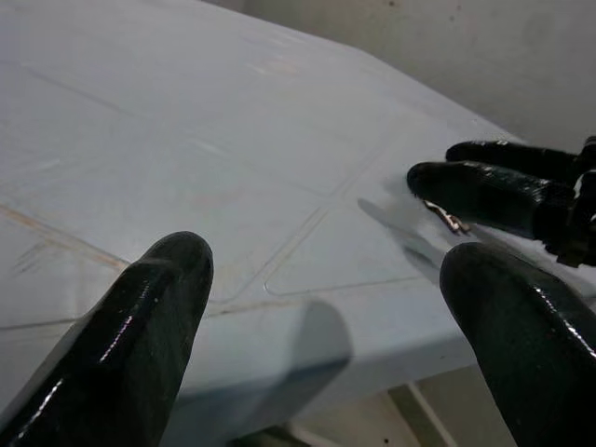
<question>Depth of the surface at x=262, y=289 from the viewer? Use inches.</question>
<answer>6 in</answer>
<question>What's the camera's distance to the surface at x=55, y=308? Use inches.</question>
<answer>4 in</answer>
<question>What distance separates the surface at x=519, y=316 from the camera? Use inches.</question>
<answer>3 in</answer>
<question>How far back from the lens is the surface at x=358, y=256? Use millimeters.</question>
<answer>186 mm</answer>
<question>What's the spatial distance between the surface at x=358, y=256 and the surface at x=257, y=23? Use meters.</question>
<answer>0.70 m</answer>
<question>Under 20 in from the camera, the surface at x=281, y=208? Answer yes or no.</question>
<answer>Yes</answer>
